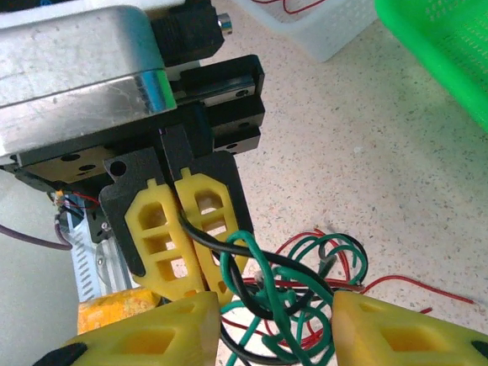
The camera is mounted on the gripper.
Would pulling the white basket at (326, 27) to the left bring it closer to the centre of the photo?
A. yes
B. no

A

Splitting the photo down the middle, which half would be safe to throw away if the part of the green basket at (472, 30) is needed, right or left?
A. right
B. left

B

Which way must the camera pan, left or right, for the white basket at (326, 27) to arrive at the middle of the frame?
A. right
B. left

A

